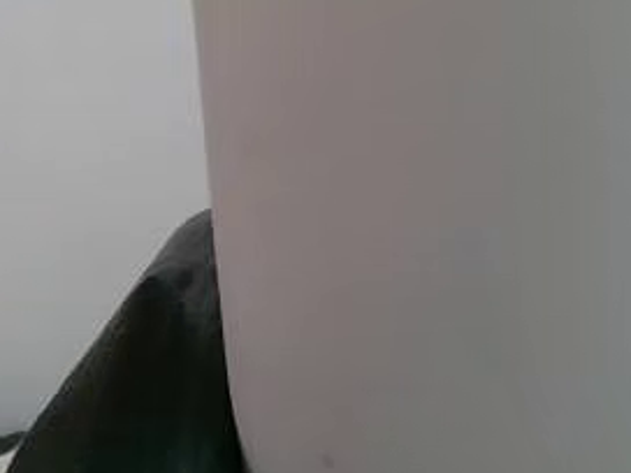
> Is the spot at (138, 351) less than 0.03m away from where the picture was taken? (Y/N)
N.
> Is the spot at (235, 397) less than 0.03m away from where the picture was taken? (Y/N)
N.
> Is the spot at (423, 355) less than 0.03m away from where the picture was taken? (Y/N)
N.
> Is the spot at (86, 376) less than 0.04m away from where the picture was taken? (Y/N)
N.
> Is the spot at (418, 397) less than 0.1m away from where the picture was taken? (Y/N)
Y.
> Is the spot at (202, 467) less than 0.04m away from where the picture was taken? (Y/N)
N.
